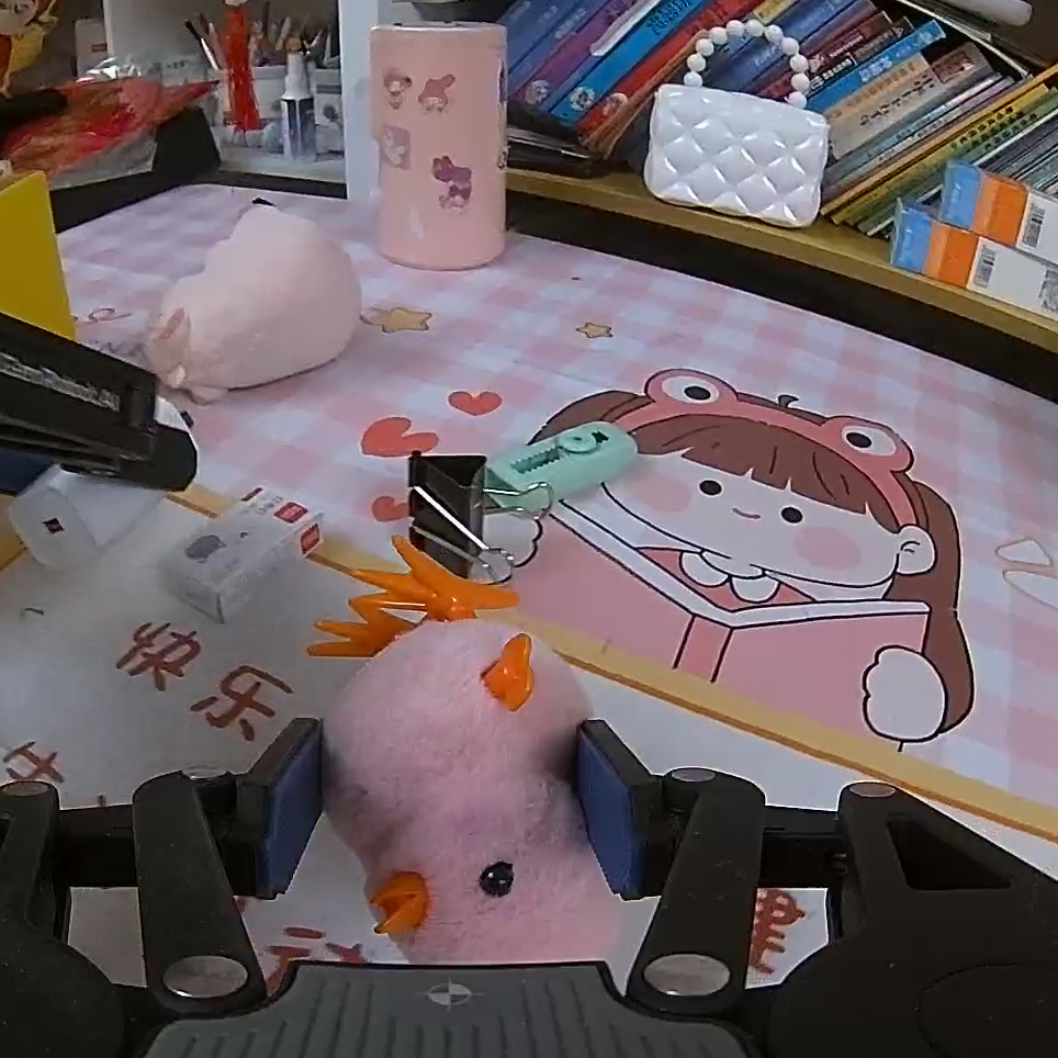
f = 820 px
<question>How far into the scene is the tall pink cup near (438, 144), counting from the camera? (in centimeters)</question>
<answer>46.6</answer>
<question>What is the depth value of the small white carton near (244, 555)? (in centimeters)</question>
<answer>27.8</answer>
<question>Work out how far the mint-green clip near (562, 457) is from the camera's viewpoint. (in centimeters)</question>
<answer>33.1</answer>
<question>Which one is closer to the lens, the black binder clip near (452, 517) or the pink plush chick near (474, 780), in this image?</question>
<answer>pink plush chick</answer>
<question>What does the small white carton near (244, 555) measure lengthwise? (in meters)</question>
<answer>0.056</answer>
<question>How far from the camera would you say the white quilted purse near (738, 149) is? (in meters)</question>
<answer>0.483</answer>
